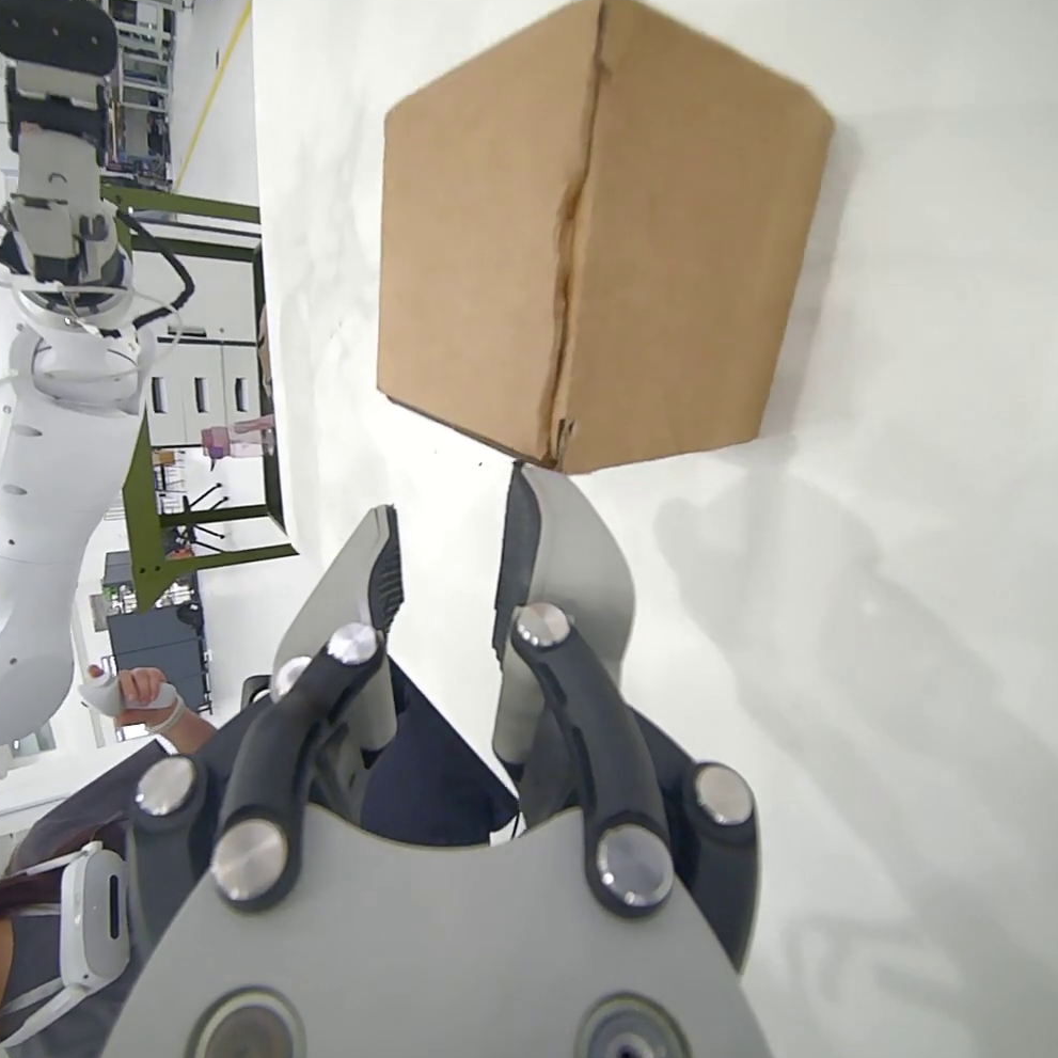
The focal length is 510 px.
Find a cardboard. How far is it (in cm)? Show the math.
Location: (600, 200)
Edges: (526, 459), (640, 3)
Apparent size = √((640 - 526)² + (459 - 3)²) = 470 px
Physical size ≈ 8.2 cm
Distance from the camera = focal length · physical size / apparent size = 510 · 8.2 / 470 = 8.9 cm
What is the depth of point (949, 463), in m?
0.107
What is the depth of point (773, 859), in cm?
15.7
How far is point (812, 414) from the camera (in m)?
0.130
